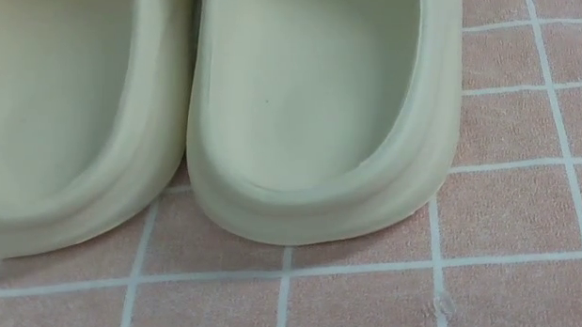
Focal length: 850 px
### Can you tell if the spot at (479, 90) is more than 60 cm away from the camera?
no

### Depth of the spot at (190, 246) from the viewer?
roughly 29.9 cm

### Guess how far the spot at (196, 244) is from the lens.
roughly 29.9 cm

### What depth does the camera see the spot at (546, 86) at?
roughly 32.4 cm

